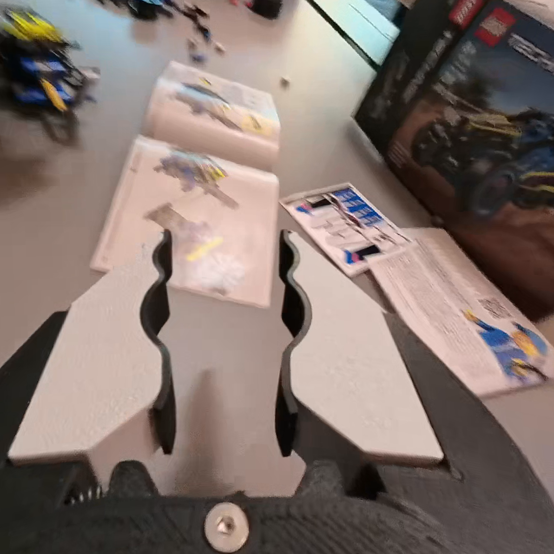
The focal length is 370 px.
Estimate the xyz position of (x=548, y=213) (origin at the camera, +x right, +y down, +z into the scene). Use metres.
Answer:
(0.181, -0.044, 0.285)

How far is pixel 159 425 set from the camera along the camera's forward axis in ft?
0.234

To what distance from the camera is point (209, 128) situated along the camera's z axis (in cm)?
28.4

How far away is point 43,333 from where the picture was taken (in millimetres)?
79

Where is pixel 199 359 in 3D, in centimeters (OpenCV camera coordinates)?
(-4.2, 4.2, 19.2)

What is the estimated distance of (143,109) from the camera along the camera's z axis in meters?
0.297

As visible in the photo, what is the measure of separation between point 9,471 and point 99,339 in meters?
0.030

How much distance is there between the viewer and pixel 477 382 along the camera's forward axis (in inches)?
9.59

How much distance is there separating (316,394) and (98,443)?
4.0cm

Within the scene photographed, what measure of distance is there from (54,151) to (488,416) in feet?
0.893

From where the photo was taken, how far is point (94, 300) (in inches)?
3.53

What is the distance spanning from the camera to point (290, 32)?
51.7 centimetres

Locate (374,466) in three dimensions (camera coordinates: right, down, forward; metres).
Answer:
(0.015, 0.031, 0.065)

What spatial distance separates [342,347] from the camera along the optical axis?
86 mm

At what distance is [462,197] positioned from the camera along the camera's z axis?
12.94 inches

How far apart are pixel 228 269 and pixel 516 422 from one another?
0.194m
